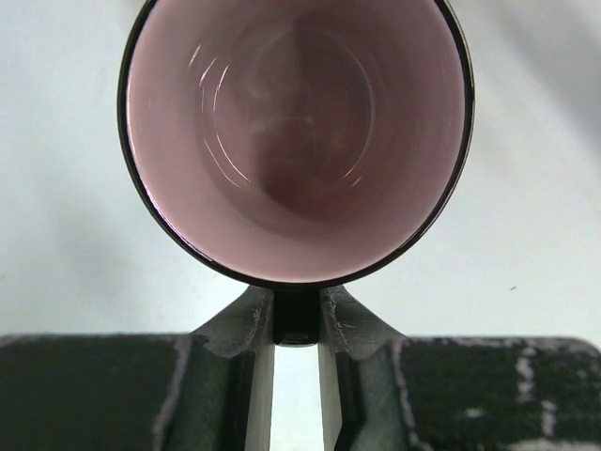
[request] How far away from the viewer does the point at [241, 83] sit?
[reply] The range from the camera to the point at [241, 83] is 0.138 m.
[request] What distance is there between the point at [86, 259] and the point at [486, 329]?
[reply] The straight-line distance between the point at [86, 259] and the point at [486, 329] is 0.378 m.
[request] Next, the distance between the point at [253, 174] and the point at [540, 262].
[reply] Going straight from the point at [253, 174] to the point at [540, 262] covers 0.348 m.
